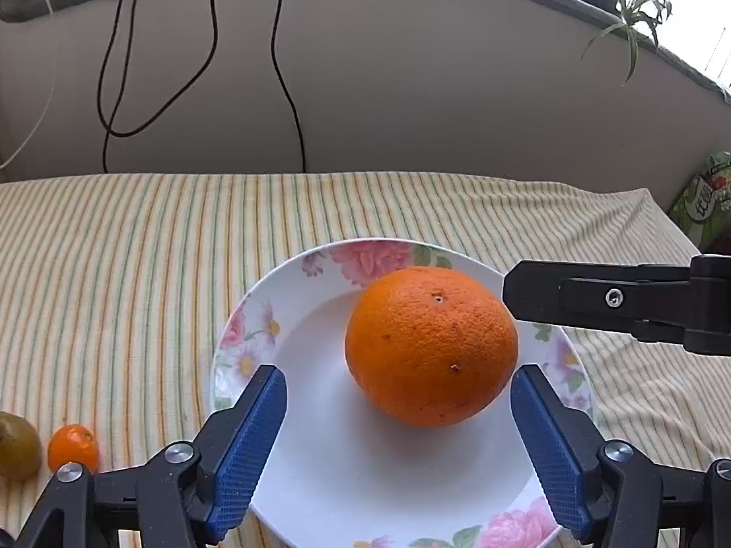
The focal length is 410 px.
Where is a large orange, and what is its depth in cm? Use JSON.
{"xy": [430, 343], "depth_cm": 15.1}
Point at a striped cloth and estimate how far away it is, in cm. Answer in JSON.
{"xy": [85, 298], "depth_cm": 18.3}
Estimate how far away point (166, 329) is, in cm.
18.8
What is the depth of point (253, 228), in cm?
25.4
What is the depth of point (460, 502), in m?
0.15
